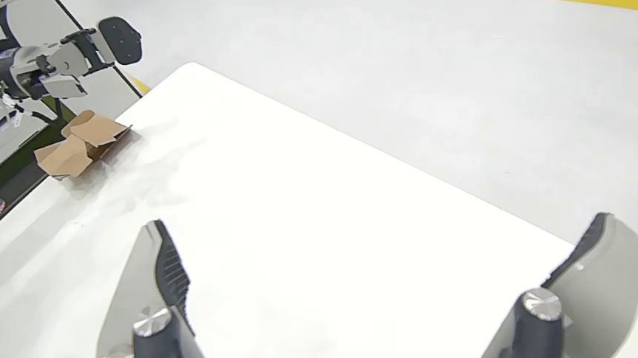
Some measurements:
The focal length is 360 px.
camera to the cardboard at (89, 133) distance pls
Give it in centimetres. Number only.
59
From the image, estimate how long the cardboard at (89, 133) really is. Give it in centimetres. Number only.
13
